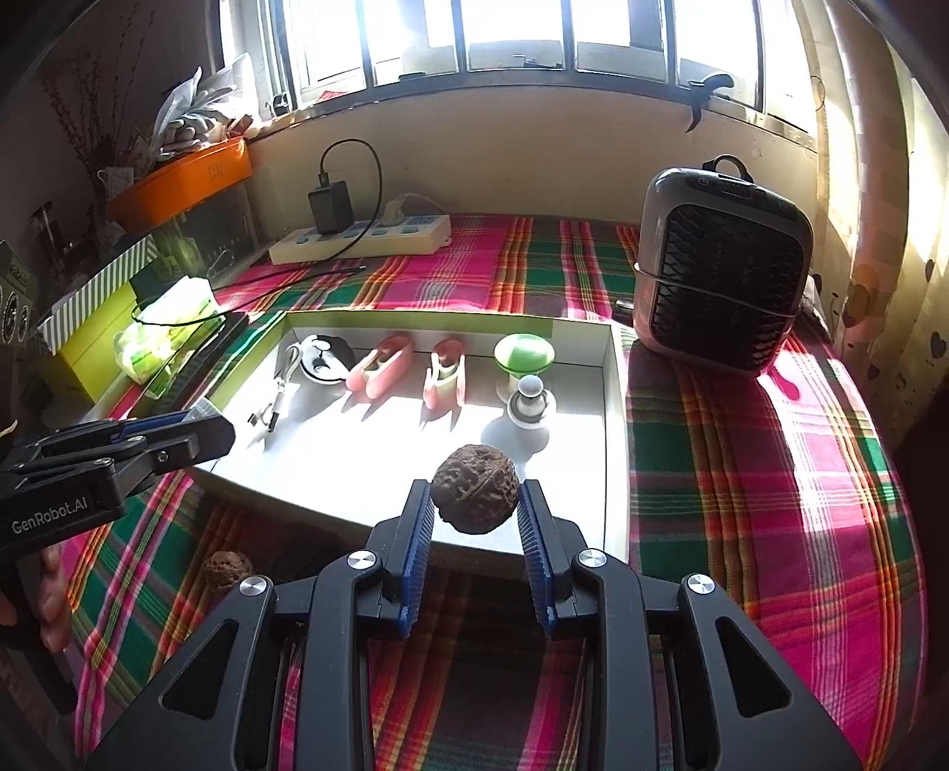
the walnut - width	1.2 inches.
